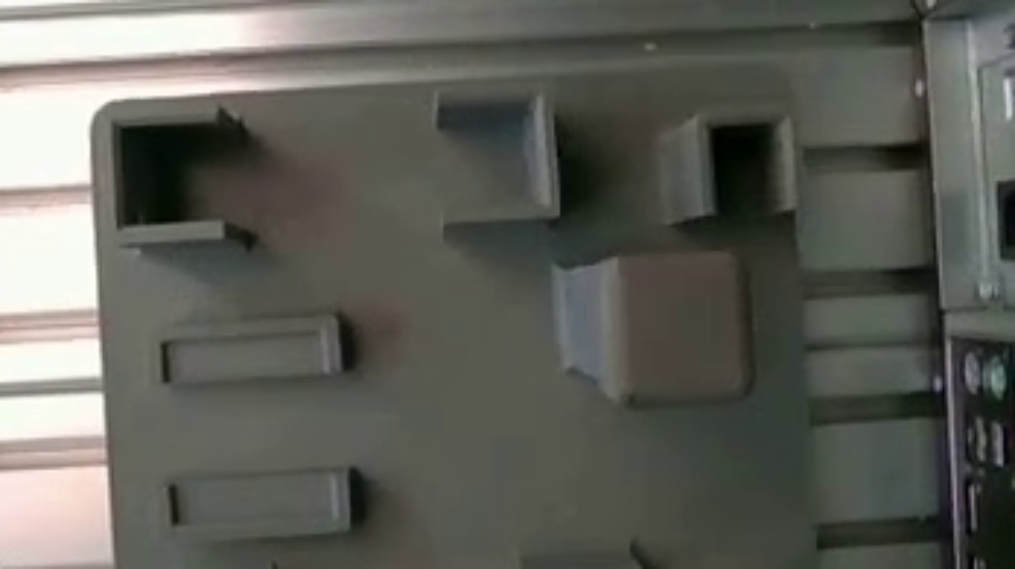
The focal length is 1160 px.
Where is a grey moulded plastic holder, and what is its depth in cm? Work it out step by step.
Pixel: (724, 161)
Endpoints: (660, 166), (797, 166)
Size in pixels = 797 - 660 = 137 px
True size ≈ 4.2 cm
Depth = focal length · true size / size in pixels = 1160 · 4.2 / 137 = 35.6 cm
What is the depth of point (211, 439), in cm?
35.4
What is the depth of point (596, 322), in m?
0.239
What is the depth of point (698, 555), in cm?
35.8
